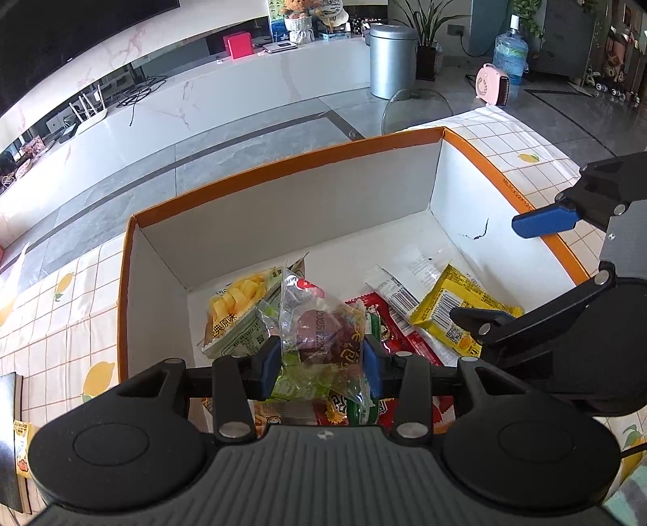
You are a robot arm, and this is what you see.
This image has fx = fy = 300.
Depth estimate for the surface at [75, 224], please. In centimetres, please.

That's 106.5 centimetres.

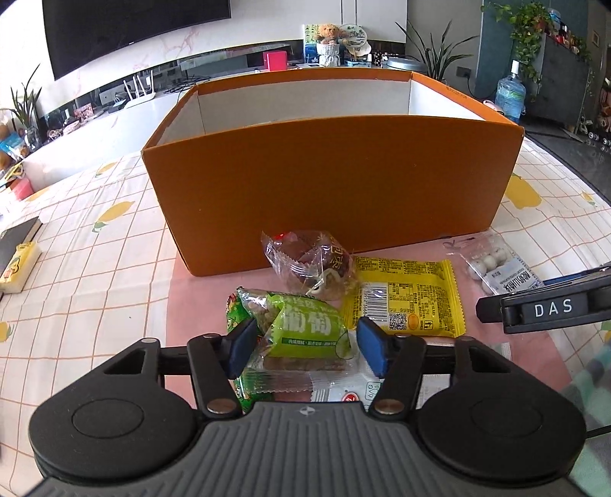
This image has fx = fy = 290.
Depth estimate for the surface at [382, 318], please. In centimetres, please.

That's 18.2 centimetres.

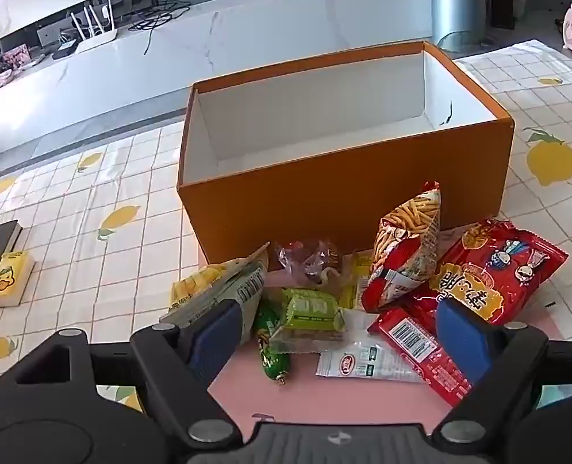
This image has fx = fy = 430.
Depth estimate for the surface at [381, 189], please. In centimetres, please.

That's 35.7 centimetres.

